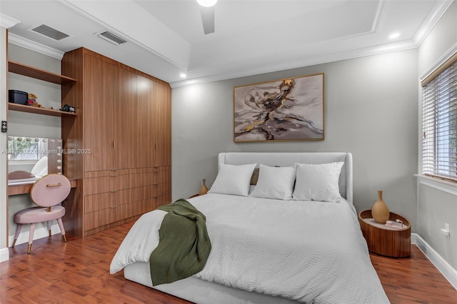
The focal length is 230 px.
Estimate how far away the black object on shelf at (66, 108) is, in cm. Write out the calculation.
Endpoints: (59, 108), (75, 111)
Actual size ≈ 22.2 cm
Size in pixels = √((75 − 59)² + (111 − 108)²) = 16 px
Distance = focal length × actual size ÷ size in pixels = 230 × 22.2 ÷ 16 = 319.1 cm
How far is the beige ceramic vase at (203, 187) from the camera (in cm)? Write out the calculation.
Endpoints: (205, 179), (200, 195)
Actual size ≈ 30.6 cm
Size in pixels = √((205 − 200)² + (195 − 179)²) = 17 px
Distance = focal length × actual size ÷ size in pixels = 230 × 30.6 ÷ 17 = 414.0 cm
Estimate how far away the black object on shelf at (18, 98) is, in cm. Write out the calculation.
Endpoints: (8, 97), (28, 97)
Actual size ≈ 24.0 cm
Size in pixels = 28 − 8 = 20 px
Distance = focal length × actual size ÷ size in pixels = 230 × 24.0 ÷ 20 = 276.0 cm
